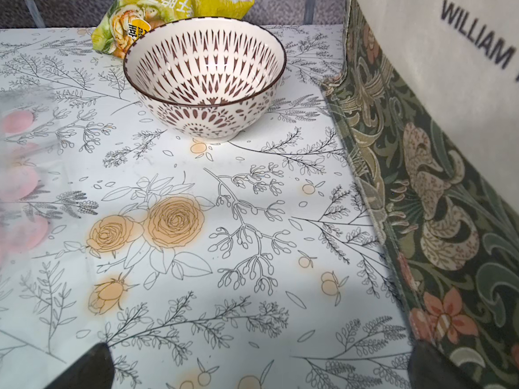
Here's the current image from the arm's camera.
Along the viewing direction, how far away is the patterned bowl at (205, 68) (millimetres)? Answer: That's 264 mm.
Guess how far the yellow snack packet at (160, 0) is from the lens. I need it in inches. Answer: Around 11.4 in.
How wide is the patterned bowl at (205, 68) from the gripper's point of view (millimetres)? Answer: Approximately 115 mm.
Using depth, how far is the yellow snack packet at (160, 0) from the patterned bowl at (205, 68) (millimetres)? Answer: About 89 mm apart.
